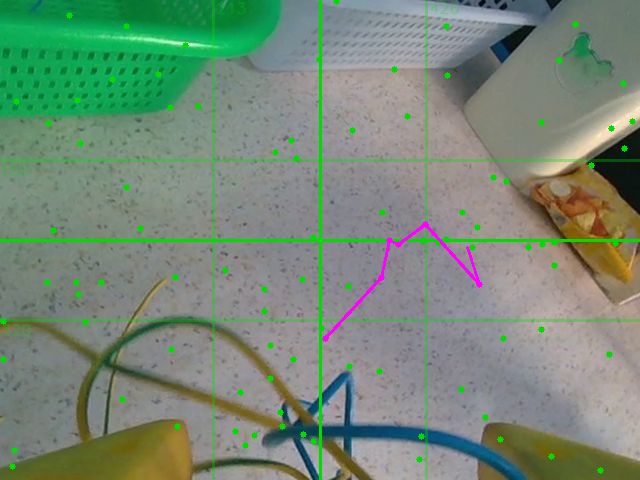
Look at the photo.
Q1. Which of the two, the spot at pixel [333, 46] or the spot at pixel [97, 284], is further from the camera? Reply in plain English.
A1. That would be the spot at pixel [333, 46].

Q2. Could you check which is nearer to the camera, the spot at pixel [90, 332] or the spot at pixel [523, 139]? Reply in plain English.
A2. I'd say the spot at pixel [90, 332].

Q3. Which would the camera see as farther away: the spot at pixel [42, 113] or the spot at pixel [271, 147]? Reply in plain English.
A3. The farther one is the spot at pixel [271, 147].

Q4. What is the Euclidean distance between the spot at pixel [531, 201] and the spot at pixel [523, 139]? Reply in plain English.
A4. Straight line: 6.6cm.

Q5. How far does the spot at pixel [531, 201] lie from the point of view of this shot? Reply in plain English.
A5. Its depth is about 52.3cm.

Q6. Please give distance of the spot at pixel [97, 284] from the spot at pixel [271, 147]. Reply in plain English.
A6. They're about 16.6cm apart.

